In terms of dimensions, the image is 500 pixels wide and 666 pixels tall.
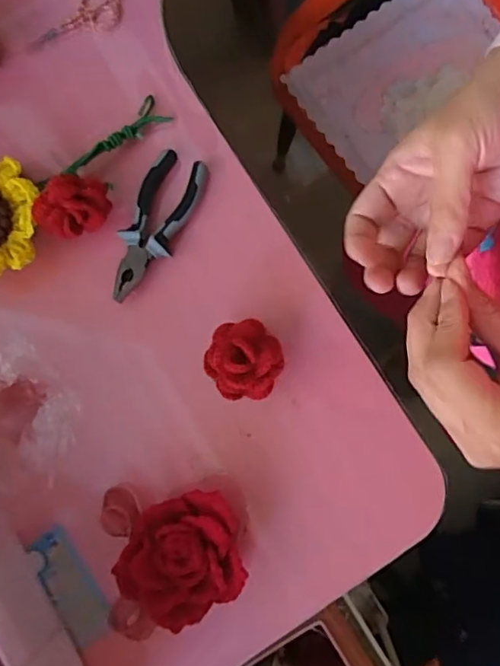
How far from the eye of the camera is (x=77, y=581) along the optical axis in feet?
1.726

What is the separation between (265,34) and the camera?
114.7 centimetres

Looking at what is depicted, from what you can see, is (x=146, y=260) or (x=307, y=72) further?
(x=307, y=72)

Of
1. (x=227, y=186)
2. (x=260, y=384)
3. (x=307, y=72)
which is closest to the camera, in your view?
(x=260, y=384)

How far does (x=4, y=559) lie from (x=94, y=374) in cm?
17.0

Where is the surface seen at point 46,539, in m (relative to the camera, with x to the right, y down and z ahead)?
(-0.179, 0.179, 0.535)

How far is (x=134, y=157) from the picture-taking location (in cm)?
55.6

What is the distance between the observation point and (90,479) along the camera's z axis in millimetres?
522

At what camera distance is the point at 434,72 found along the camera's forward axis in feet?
2.803

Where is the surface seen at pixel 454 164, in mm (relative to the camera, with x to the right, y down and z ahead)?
(100, -82, 257)

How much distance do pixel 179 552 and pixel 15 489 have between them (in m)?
0.155

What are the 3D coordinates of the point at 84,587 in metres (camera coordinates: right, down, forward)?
(-0.141, 0.217, 0.524)

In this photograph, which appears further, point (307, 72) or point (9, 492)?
point (307, 72)

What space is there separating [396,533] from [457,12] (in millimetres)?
798

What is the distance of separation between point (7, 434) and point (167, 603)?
203mm

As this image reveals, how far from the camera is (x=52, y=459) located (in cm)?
52.2

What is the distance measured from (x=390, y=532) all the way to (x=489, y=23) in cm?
78.1

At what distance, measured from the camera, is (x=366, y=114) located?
0.856 meters

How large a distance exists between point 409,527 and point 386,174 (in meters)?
0.334

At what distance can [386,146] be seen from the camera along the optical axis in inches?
32.71

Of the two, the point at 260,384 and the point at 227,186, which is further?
the point at 227,186

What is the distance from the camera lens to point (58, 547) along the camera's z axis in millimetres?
531

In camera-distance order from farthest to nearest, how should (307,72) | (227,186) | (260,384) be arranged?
(307,72) → (227,186) → (260,384)
